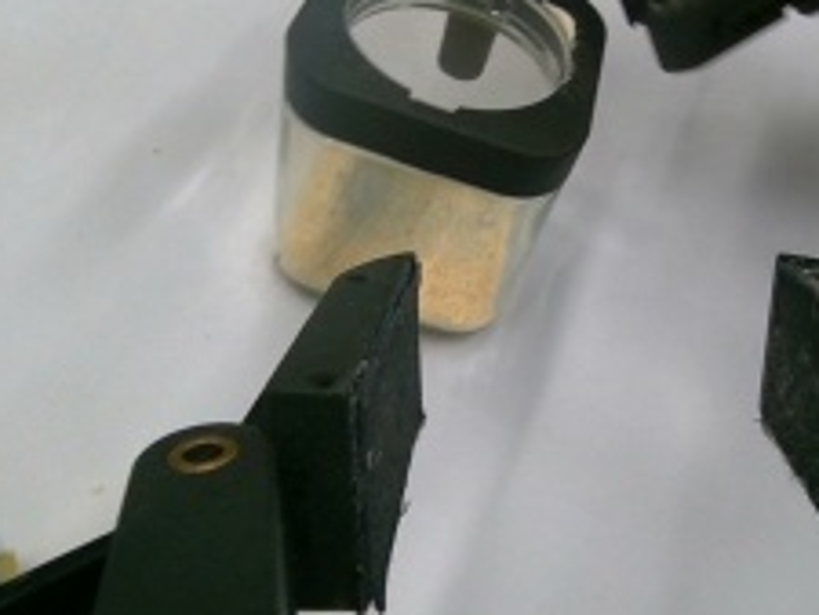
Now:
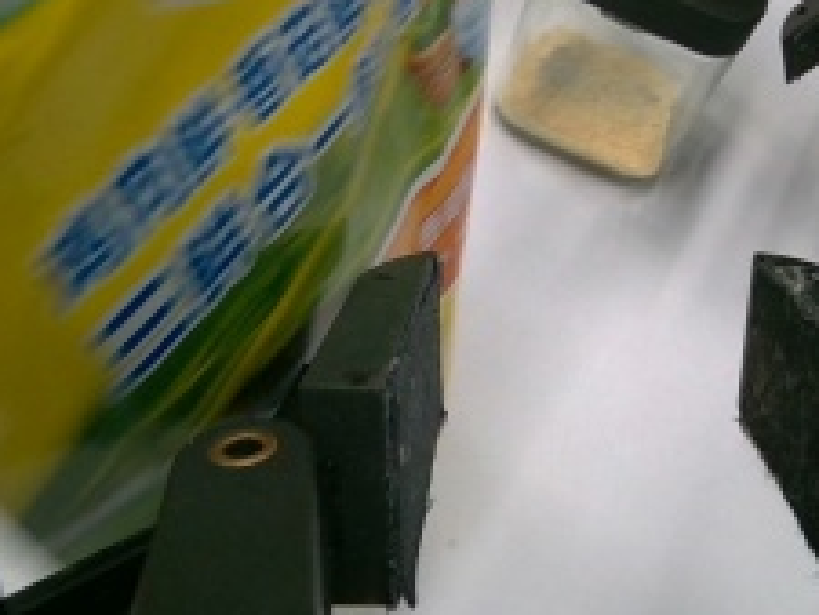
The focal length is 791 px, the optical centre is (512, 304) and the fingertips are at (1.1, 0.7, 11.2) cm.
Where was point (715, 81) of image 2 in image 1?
[540, 219]
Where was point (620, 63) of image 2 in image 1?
[415, 209]
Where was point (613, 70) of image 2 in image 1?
[408, 217]
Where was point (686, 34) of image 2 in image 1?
[488, 176]
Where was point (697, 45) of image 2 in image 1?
[504, 188]
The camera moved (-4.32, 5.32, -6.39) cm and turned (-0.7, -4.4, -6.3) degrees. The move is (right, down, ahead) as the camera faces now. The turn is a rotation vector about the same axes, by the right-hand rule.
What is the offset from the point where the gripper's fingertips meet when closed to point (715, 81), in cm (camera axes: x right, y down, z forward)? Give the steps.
In image 1: (540, 219)
Lens distortion: small
Corrected for the turn = (540, 219) rotated by (0.7, 4.4, 6.3) degrees = (611, 216)
Parallax in y = 216 − 81 = 135 px
Pixels from centre = 216 − 304 = -88 px
Depth = (focal length × move down − pixels from centre × move ahead) ÷ parallax = (791 × 5.32 − (-88) × (-6.39)) ÷ 135 = (4208.12 − 562.32) ÷ 135 = 3645.8 ÷ 135 = 27.0 cm
Right of the camera = (x − centre x) × depth ÷ focal length = (715 − 512) × 27.0 ÷ 791 = 6.9 cm
Down from the camera = (y − centre y) × depth ÷ focal length = (81 − 304) × 27.0 ÷ 791 = -7.6 cm
Offset = (right, down, depth) − fingertips = (6.9, -7.6, 27.0) − (1.1, 0.7, 11.2) = (5.8, -8.3, 15.8) cm
Is that point where the fingertips would close? no
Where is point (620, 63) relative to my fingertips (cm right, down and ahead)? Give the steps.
In image 1: (415, 209)
Lens distortion: small
Corrected for the turn = (415, 209) rotated by (0.7, 4.4, 6.3) degrees = (487, 193)
Parallax in x = 487 − 620 = -133 px
Pixels from centre = 487 − 512 = -25 px
Depth = (focal length × move right − pixels from centre × move ahead) ÷ parallax = (791 × (-4.32) − (-25) × (-6.39)) ÷ (-133) = (-3417.12 − 159.75) ÷ (-133) = -3576.87 ÷ (-133) = 26.9 cm
Right of the camera = (x − centre x) × depth ÷ focal length = (620 − 512) × 26.9 ÷ 791 = 3.7 cm
Down from the camera = (y − centre y) × depth ÷ focal length = (63 − 304) × 26.9 ÷ 791 = -8.2 cm
Offset = (right, down, depth) − fingertips = (3.7, -8.2, 26.9) − (1.1, 0.7, 11.2) = (2.6, -8.9, 15.7) cm
Is that point where the fingertips would close? no
